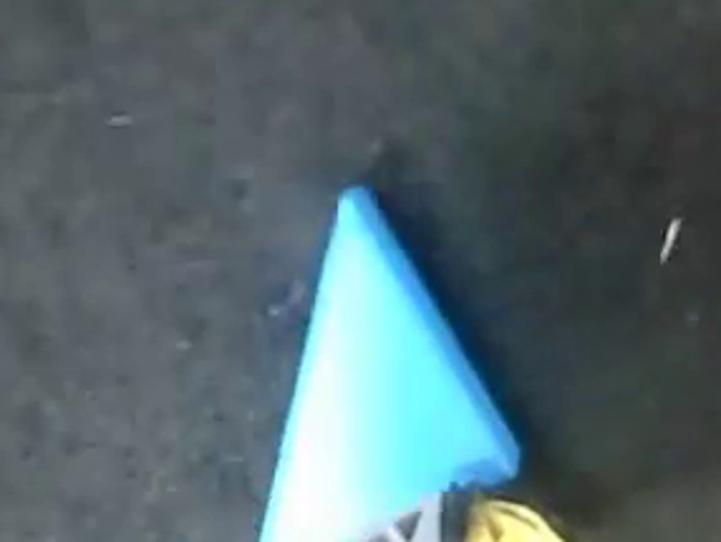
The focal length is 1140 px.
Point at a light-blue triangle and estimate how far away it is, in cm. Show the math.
Pixel: (376, 386)
Opposite edges: (293, 391), (514, 443)
Size in the image = √((514 − 293)² + (443 − 391)²) = 227 px
Actual size ≈ 2.4 cm
Depth = focal length × actual size / size in the image = 1140 × 2.4 / 227 = 12.1 cm
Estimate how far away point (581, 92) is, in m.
0.114
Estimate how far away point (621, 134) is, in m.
0.115
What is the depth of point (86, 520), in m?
0.134
